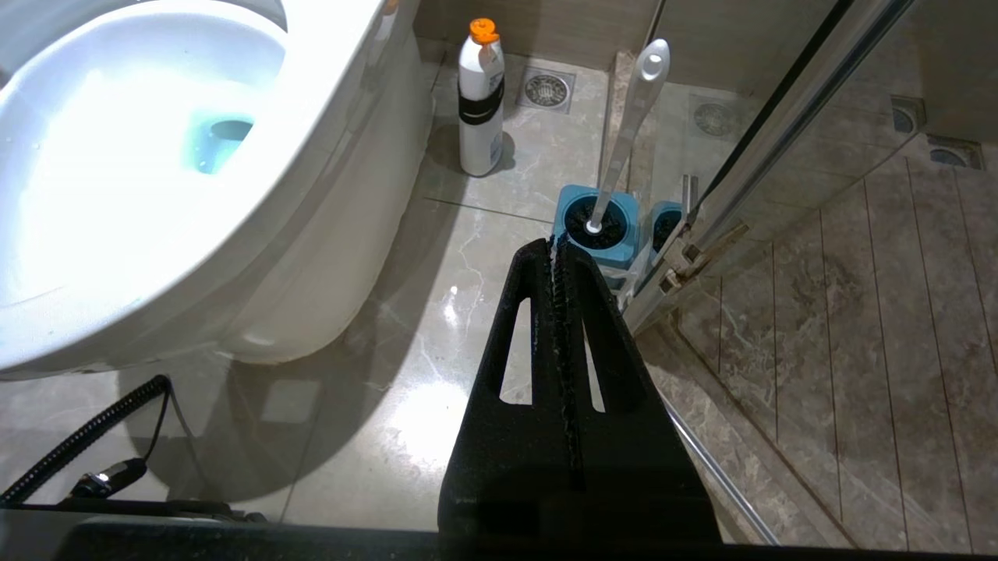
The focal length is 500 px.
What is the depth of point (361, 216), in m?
0.67
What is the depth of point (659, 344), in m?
0.70
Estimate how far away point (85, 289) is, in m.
0.31
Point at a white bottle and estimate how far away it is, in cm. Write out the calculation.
Position in the image: (479, 97)
Endpoints: (458, 97), (503, 97)
Span in pixels = 503 - 458 = 45 px
True span ≈ 6.6 cm
Distance = focal length × true span / span in pixels = 500 × 6.6 / 45 = 73.3 cm
